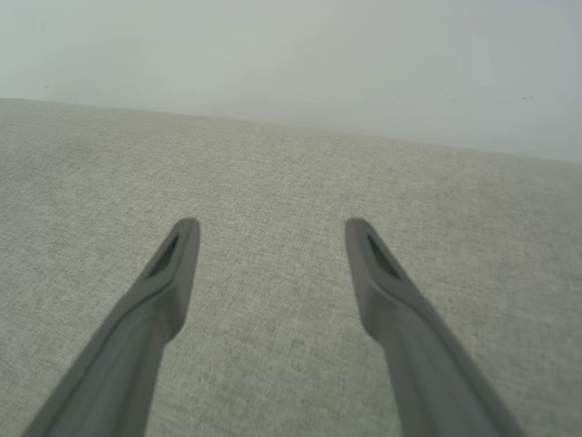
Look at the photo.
Q: i need the depth for the pale wall at (314, 31)
Give it in cm.
A: The distance from the camera to the pale wall at (314, 31) is 42.5 centimetres.
Q: i need the depth for pixel (46, 322)
Give it in cm.
A: The distance from the camera to pixel (46, 322) is 15.4 centimetres.
Q: i need the depth for pixel (252, 412)
Give it in cm.
A: The distance from the camera to pixel (252, 412) is 12.6 centimetres.
Q: i need the depth for pixel (567, 176)
Give it in cm.
A: The distance from the camera to pixel (567, 176) is 24.3 centimetres.
